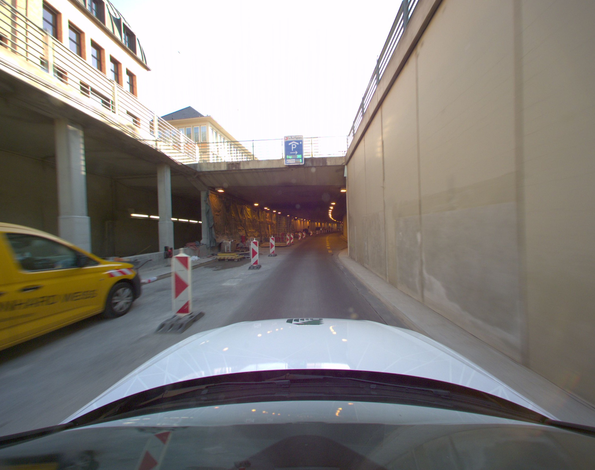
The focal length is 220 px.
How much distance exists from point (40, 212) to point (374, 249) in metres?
13.8

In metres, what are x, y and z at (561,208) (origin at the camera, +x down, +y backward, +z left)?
(-0.21, -1.92, -2.24)

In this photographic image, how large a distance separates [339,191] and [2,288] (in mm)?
16353

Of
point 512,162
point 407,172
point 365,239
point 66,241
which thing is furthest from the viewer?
point 365,239

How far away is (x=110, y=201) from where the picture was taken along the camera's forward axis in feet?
42.0

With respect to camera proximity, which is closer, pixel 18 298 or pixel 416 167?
pixel 18 298

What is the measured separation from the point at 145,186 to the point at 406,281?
15.8 meters

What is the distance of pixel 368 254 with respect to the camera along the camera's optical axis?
827cm

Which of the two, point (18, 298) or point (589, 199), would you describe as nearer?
point (589, 199)

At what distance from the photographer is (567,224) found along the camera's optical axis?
6.16ft

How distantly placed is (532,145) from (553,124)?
0.68 feet

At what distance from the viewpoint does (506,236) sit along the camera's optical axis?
96.6 inches

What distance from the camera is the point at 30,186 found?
919 cm

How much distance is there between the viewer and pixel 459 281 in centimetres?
323

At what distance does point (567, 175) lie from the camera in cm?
186

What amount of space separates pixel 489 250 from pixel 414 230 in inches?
74.1

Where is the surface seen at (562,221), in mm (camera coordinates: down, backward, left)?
(-102, -1908, -2239)

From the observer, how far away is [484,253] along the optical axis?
2785mm

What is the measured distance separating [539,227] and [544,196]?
0.95ft

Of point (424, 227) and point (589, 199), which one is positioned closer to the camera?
point (589, 199)

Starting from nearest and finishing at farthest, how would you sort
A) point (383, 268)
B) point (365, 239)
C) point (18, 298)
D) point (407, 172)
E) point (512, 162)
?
point (512, 162), point (18, 298), point (407, 172), point (383, 268), point (365, 239)

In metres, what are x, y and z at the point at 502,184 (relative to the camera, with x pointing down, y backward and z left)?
(-0.54, -2.49, -2.24)

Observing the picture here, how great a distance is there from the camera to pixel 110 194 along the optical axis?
42.3 feet
